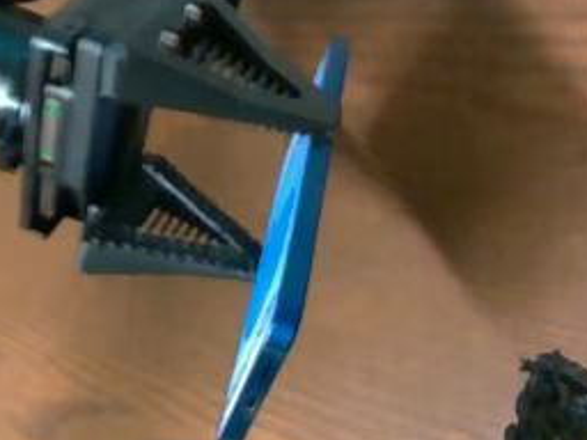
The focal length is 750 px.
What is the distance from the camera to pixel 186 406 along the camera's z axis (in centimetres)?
42.1

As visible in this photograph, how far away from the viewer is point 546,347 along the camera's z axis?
33.0 cm

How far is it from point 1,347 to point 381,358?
0.303 meters

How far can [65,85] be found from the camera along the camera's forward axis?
0.236m

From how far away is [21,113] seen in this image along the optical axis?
25.3 centimetres

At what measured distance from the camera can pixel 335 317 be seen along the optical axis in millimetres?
383

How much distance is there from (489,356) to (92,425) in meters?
0.247

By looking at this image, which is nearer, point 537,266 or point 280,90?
point 280,90

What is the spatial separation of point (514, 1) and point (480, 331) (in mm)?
151

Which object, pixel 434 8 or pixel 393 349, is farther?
pixel 434 8

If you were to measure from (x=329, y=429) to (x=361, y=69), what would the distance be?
182 millimetres

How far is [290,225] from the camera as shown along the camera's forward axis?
24.1cm

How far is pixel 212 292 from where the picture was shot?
42.9 centimetres

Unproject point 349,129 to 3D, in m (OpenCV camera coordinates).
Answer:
(0.027, -0.047, 0.402)

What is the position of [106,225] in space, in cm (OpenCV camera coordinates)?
(-7.7, 0.3, 30.1)

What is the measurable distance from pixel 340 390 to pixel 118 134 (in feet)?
0.575

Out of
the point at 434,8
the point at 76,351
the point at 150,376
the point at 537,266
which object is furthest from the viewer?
the point at 76,351

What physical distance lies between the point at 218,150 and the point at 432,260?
0.148m

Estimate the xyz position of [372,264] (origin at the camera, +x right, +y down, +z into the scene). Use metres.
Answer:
(0.035, 0.021, 0.378)

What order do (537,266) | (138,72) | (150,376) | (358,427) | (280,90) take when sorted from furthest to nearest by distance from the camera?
(150,376), (358,427), (537,266), (280,90), (138,72)

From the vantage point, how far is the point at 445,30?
1.259ft

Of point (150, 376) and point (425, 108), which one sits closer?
point (425, 108)

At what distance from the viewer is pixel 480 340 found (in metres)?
0.344
